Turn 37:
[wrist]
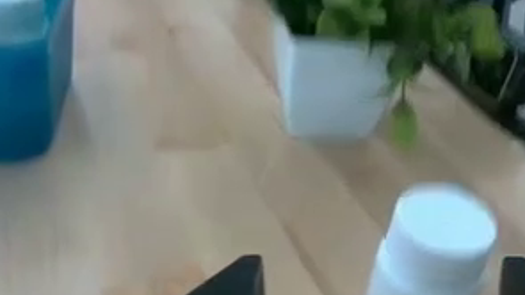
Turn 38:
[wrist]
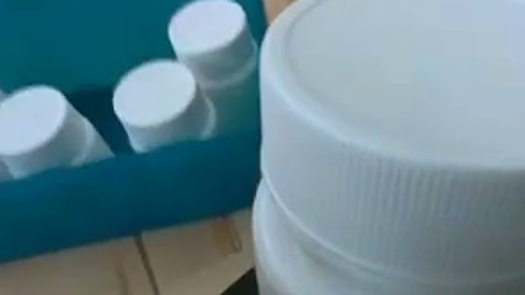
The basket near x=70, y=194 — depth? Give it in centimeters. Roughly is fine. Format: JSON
{"value_cm": 25}
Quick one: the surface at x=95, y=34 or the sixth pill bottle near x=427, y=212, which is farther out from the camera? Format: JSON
{"value": "surface at x=95, y=34"}
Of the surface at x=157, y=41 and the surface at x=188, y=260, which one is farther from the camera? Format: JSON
{"value": "surface at x=157, y=41"}
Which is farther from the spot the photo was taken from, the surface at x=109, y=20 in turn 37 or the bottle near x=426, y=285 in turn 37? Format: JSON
{"value": "surface at x=109, y=20 in turn 37"}
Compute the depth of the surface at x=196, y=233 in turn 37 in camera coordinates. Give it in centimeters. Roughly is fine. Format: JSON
{"value_cm": 28}
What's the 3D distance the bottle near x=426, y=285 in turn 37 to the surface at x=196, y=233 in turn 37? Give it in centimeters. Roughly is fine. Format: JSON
{"value_cm": 12}
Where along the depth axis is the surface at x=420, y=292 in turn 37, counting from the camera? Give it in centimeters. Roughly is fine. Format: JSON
{"value_cm": 19}
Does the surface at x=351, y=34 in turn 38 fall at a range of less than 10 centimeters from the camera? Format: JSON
{"value": true}
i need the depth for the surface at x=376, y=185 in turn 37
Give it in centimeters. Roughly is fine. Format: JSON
{"value_cm": 32}
